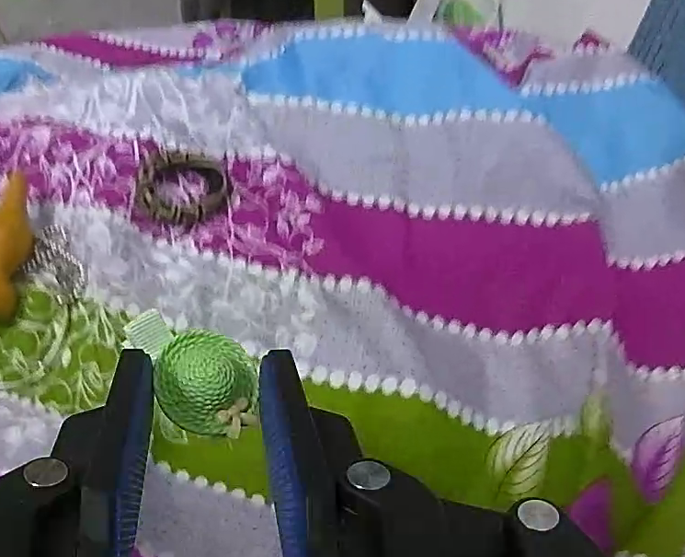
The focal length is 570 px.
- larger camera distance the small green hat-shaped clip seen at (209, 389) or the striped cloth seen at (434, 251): The striped cloth.
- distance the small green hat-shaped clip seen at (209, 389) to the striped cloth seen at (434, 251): 20.0cm.
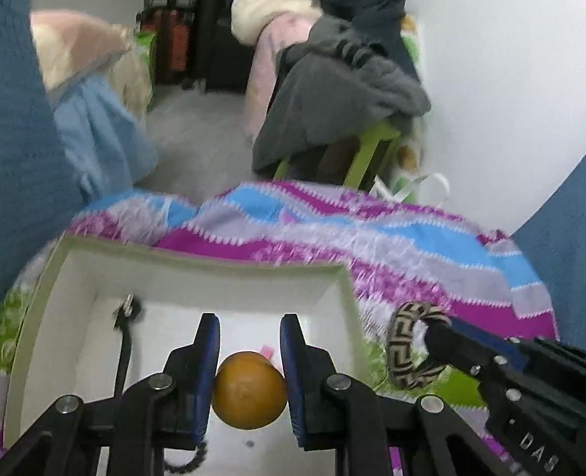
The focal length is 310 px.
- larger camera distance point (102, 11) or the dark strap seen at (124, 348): Point (102, 11).
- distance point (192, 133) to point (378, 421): 133.1cm.
